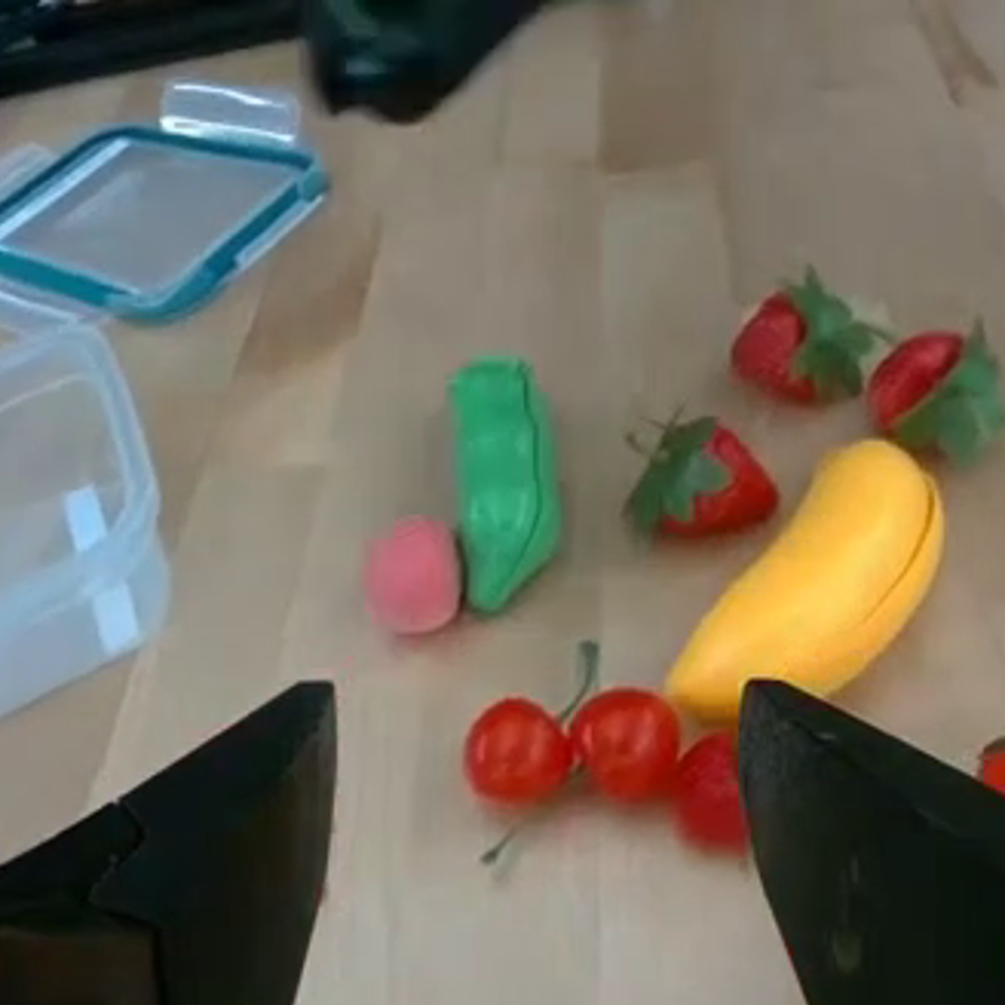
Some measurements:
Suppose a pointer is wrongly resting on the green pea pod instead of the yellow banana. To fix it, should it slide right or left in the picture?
Right.
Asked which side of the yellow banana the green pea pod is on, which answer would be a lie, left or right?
Right.
